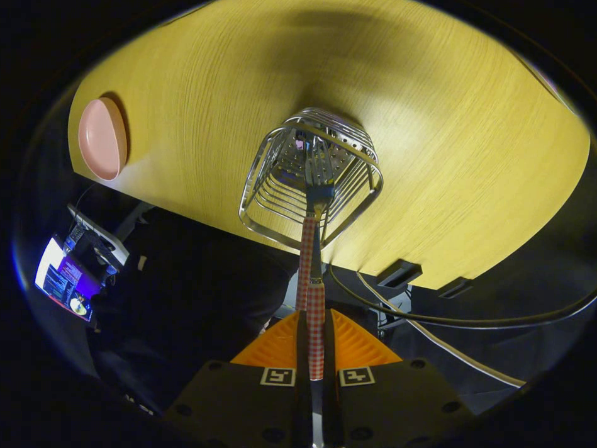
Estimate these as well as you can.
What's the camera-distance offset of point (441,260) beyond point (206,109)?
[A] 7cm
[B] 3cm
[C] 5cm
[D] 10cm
[D] 10cm
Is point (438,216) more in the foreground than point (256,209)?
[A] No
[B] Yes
[B] Yes
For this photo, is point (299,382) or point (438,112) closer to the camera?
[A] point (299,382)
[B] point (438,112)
[A] point (299,382)
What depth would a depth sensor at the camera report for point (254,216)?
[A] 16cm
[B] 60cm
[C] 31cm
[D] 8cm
[C] 31cm
